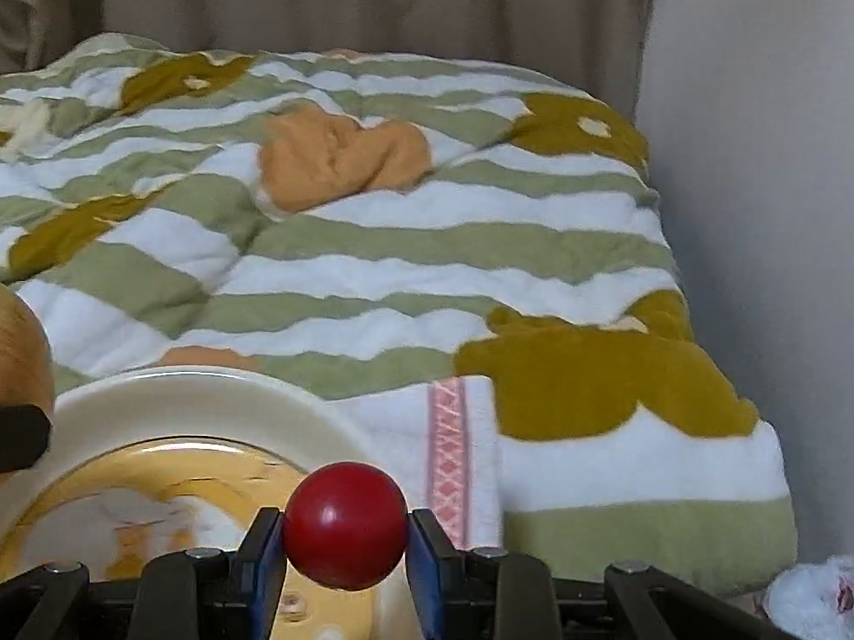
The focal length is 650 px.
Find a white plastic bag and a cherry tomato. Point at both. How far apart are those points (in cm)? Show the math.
White plastic bag: pixel (834, 605), depth ≈ 44.3 cm
Cherry tomato: pixel (349, 516), depth ≈ 13.1 cm
Difference in the image plane ≈ 49.5 cm
Depth difference = 44.3 - 13.1 = 31.2 cm
Straight-line distance = √(difference in the image plane² + depth difference²) = √(49.5² + 31.2²) = 58.5 cm
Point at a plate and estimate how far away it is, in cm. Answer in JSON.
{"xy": [157, 461], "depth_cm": 27.4}
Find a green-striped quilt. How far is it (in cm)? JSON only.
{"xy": [334, 223], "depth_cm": 73.3}
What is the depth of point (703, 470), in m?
0.36
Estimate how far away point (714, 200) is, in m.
0.80
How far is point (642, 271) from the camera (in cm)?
60.9
